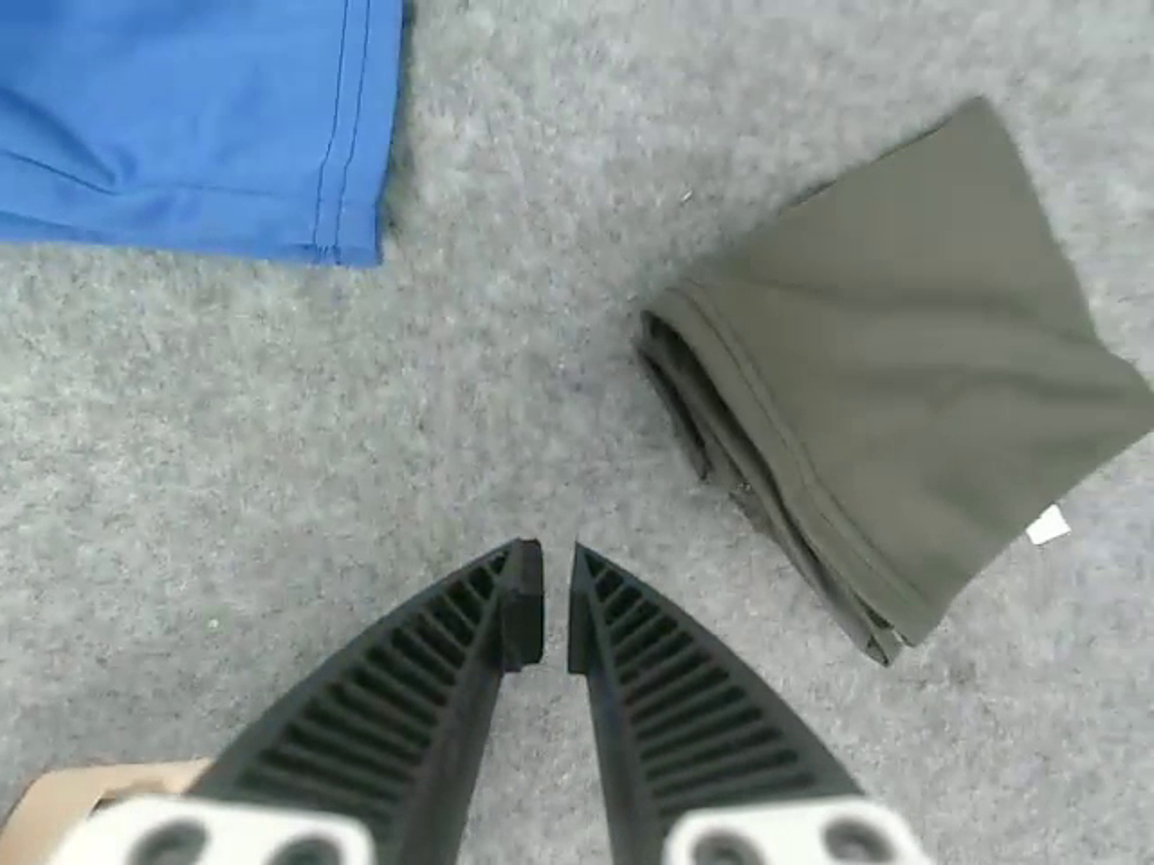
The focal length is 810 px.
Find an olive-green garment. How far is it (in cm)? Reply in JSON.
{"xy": [888, 368], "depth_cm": 30.1}
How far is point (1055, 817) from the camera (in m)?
0.343
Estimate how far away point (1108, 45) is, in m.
0.351
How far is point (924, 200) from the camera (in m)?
0.314
